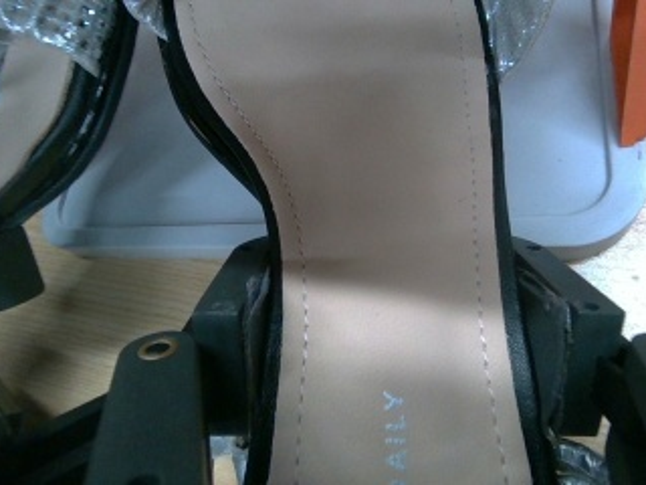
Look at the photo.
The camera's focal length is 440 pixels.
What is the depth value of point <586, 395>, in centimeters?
6.9 cm.

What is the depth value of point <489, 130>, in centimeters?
8.7 cm.

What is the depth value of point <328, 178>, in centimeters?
8.6 cm.

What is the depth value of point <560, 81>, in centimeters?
13.3 cm.

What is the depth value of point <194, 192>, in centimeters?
18.0 cm.

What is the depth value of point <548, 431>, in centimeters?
7.1 cm.

